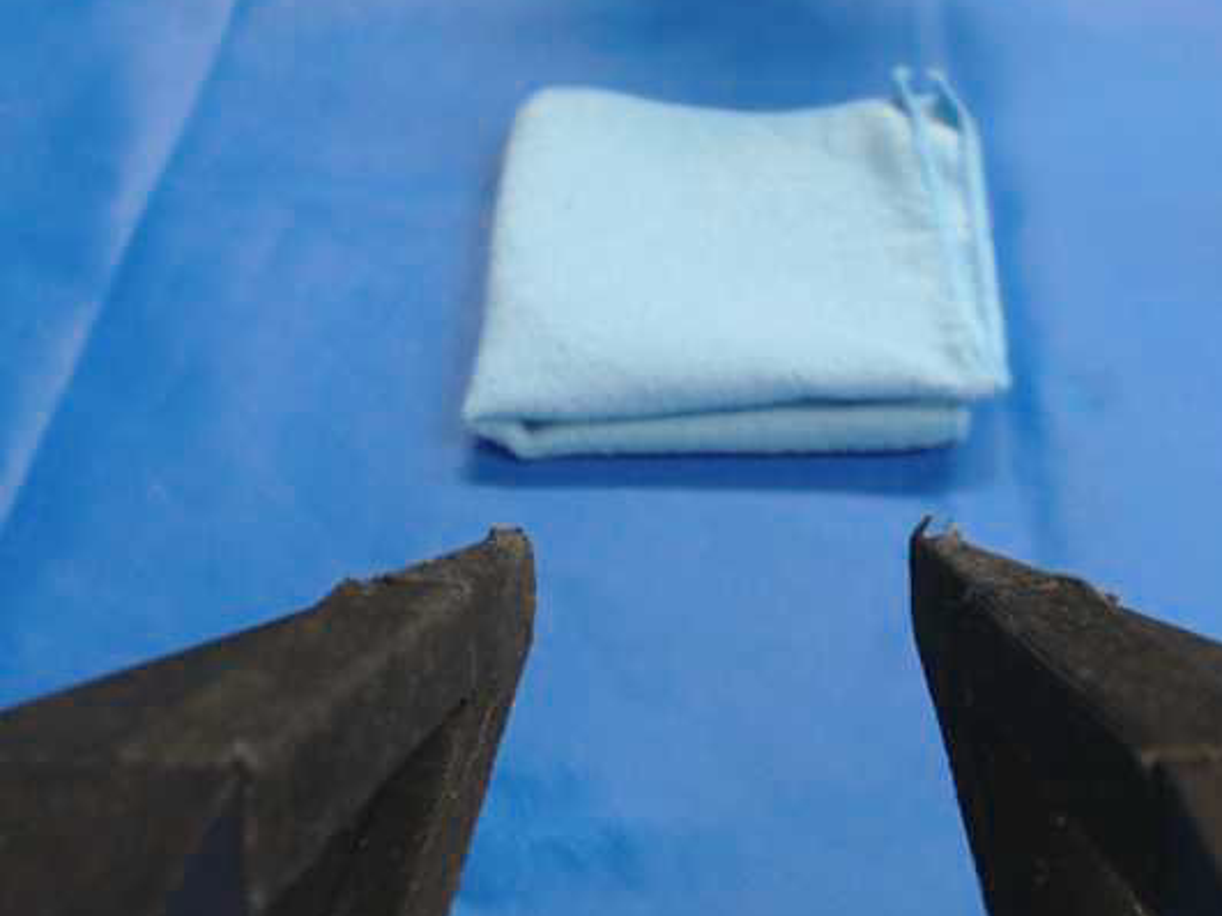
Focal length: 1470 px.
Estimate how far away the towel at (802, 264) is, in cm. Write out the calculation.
Real size ≈ 15.0 cm
Endpoints: (489, 281), (992, 255)
Size in pixels = √((992 − 489)² + (281 − 255)²) = 504 px
Depth = focal length × real size / size in pixels = 1470 × 15.0 / 504 = 43.8 cm
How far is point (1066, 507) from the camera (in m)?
0.390
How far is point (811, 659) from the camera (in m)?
0.362
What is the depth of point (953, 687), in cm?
14.7
